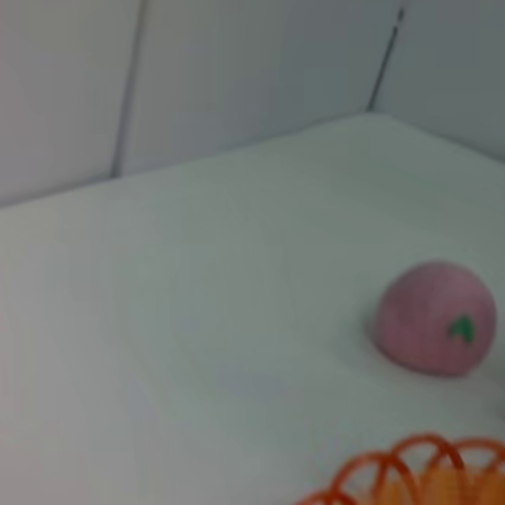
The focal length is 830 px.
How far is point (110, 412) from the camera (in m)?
0.348
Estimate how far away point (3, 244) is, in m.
0.440
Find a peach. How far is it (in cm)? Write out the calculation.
Location: (437, 318)
Opposite edges: (381, 294), (492, 342)
Size in pixels = √((492 - 381)² + (342 - 294)²) = 121 px
Real size ≈ 6.2 cm
Distance from the camera = focal length · real size / size in pixels = 830 · 6.2 / 121 = 42.5 cm
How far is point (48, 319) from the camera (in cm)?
39.3
